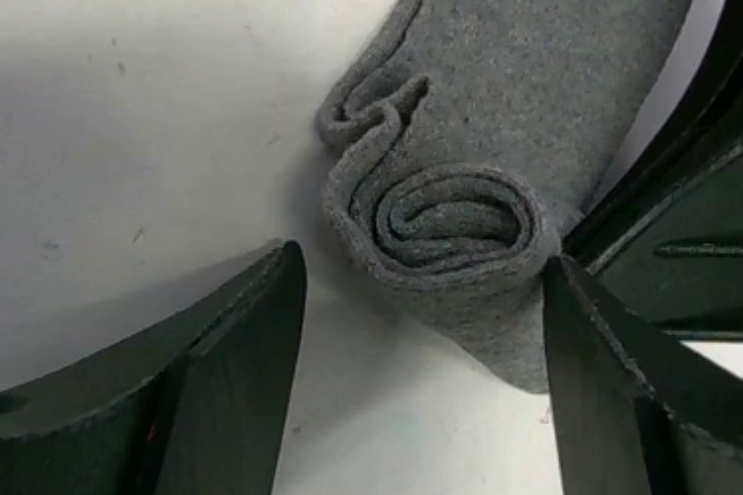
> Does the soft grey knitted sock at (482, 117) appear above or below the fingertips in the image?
Above
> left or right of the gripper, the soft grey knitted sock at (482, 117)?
Right
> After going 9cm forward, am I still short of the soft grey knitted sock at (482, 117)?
No
